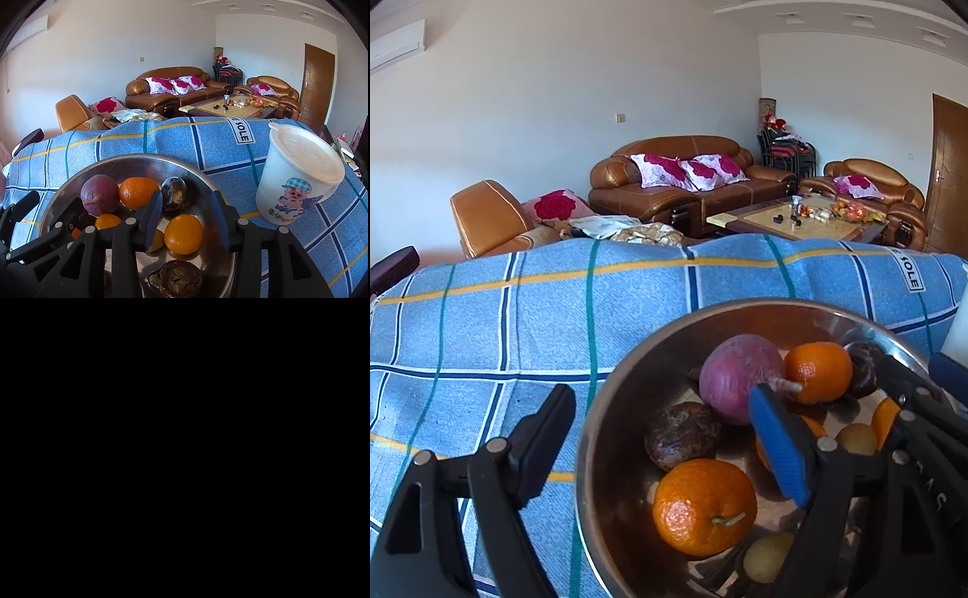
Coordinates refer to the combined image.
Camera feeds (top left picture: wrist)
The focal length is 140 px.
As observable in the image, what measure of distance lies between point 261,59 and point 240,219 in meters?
4.153

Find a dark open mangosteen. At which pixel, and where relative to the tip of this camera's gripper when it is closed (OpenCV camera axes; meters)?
[173,192], offset (-0.014, 0.001, 0.020)

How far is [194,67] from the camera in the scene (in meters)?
2.855

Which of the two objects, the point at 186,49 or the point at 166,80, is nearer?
the point at 166,80

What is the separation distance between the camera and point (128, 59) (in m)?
1.925

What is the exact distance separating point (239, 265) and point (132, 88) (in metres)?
2.551

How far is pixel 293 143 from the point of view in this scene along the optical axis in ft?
0.377

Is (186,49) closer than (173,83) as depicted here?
No

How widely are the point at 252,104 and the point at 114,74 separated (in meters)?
2.224

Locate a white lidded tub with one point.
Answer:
[298,174]

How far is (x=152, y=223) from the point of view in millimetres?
85

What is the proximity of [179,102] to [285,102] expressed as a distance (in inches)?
82.75

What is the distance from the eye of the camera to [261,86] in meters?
2.510

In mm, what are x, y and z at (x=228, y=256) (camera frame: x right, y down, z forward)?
(36, 82, 92)

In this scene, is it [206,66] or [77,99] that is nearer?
[77,99]

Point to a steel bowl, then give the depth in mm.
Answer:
(147, 160), 190 mm

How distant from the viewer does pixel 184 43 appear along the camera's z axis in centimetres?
252.3

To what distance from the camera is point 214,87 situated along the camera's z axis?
2.778 meters

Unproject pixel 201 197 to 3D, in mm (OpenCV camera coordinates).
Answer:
(18, 46, 156)

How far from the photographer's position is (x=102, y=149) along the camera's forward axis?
19.3 cm

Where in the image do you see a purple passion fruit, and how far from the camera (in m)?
[99, 194], 0.130 m

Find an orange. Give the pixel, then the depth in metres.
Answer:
(184, 234), 0.113 metres
